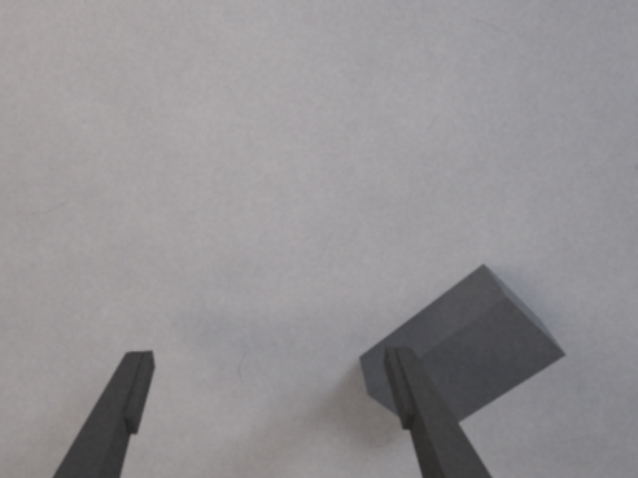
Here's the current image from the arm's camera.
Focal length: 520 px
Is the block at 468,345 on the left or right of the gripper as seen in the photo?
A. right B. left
A. right
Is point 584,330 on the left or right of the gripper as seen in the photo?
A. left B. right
B. right
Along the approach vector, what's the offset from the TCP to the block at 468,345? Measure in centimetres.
0.5 cm
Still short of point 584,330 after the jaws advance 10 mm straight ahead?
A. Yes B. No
A. Yes
